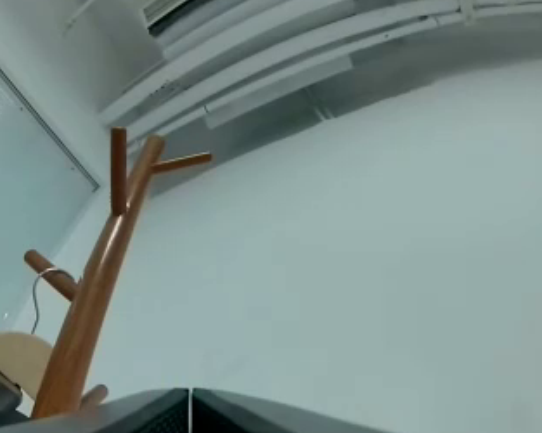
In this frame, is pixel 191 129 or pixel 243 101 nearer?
pixel 243 101

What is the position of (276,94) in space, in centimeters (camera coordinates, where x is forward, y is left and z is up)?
(123.7, -4.2, 57.5)

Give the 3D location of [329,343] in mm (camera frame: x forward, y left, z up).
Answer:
(481, -123, -239)

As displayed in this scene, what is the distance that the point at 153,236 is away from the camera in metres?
1.04

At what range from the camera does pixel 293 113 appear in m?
1.46

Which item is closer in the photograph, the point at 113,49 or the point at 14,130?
the point at 14,130

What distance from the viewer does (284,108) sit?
146.5 cm

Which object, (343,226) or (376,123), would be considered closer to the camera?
(343,226)

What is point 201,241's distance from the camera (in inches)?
34.73

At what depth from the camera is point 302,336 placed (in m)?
0.51

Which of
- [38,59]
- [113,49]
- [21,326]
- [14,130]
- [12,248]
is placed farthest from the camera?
[113,49]

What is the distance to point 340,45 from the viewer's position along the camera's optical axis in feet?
3.63

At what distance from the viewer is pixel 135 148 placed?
1.24m

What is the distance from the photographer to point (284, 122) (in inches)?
55.93

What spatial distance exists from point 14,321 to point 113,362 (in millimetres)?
338

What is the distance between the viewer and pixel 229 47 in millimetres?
1057

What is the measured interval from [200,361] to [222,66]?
3.856 ft

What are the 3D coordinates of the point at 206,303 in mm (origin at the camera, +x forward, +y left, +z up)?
(657, 165, -233)

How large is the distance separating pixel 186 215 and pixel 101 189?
1.378 feet

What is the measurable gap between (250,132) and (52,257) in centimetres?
119.4

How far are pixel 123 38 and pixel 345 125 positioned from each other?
4.849 feet

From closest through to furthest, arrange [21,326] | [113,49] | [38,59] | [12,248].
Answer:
[21,326]
[12,248]
[38,59]
[113,49]

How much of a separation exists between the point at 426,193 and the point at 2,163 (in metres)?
1.30
